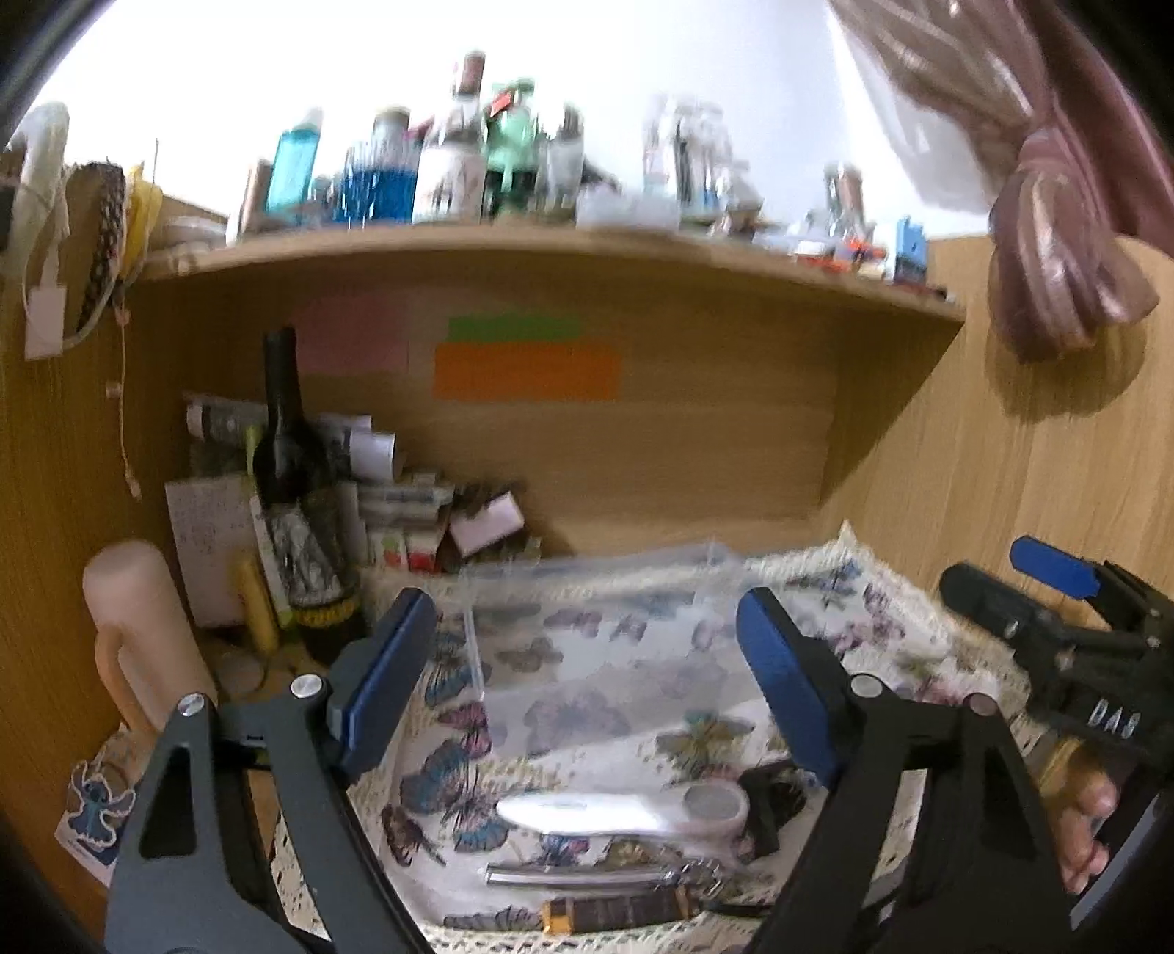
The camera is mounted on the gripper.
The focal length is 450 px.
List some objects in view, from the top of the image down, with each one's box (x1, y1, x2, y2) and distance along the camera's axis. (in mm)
1. green bottle: [485, 79, 539, 217]; 341 mm
2. blue liquid bottle: [265, 107, 323, 214]; 267 mm
3. blue liquid bottle: [370, 107, 418, 222]; 245 mm
4. blue liquid bottle: [334, 142, 373, 227]; 245 mm
5. dark wine bottle: [253, 327, 366, 665]; 289 mm
6. orange paper: [434, 341, 621, 402]; 495 mm
7. butterfly print tablecloth: [351, 530, 1038, 949]; 267 mm
8. clear plastic box: [462, 545, 760, 759]; 382 mm
9. white handheld device: [497, 779, 748, 841]; 198 mm

